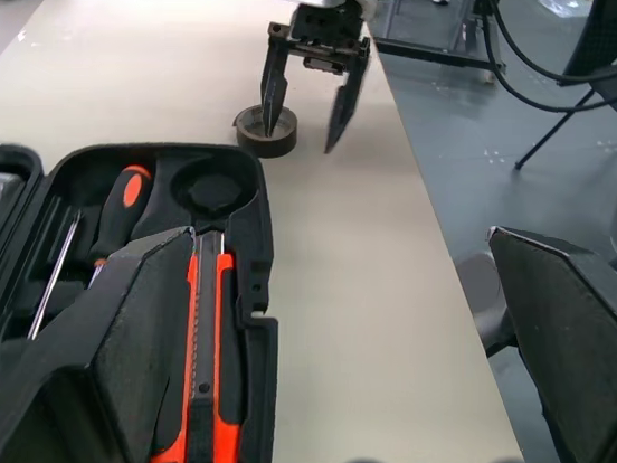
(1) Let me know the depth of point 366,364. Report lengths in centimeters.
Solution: approx. 24.3 cm
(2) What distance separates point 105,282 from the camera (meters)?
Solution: approx. 0.071 m
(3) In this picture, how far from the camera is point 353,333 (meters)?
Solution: approx. 0.254 m
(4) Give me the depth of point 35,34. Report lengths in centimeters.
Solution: approx. 47.4 cm
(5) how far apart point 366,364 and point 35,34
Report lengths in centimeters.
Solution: approx. 49.9 cm
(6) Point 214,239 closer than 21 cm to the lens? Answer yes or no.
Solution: no
